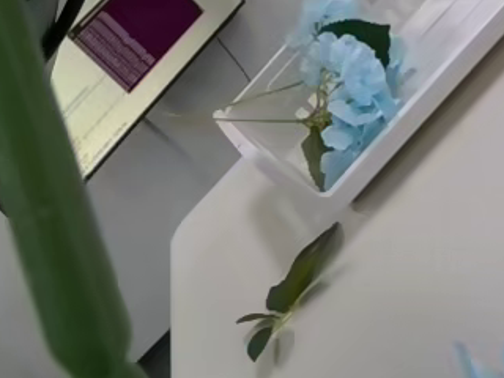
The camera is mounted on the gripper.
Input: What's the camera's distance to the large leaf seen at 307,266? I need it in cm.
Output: 58.2cm.
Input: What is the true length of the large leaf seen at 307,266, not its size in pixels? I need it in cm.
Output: 10.5cm.
